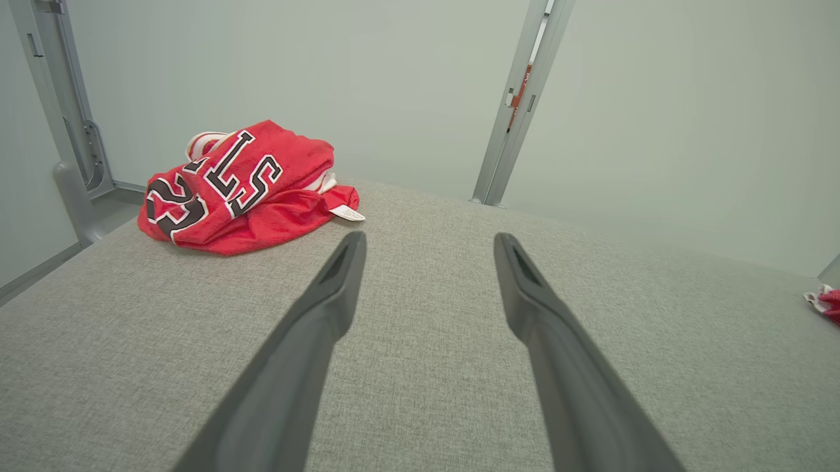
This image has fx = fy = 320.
Width across the red garment near [231, 205], please. Roughly is fine.
Answer: About 109 mm.
Estimate how far from the lens the red garment near [231, 205] is. Roughly is fine.
Answer: Estimated at 275 mm.
